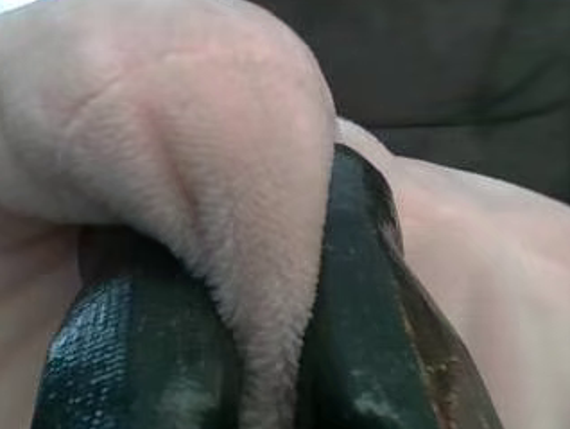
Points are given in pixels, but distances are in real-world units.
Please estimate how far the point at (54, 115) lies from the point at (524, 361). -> ~7.3cm
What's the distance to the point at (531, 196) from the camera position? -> ~14.2cm
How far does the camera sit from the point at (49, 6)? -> ~8.3cm
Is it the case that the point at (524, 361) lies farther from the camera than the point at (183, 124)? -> yes
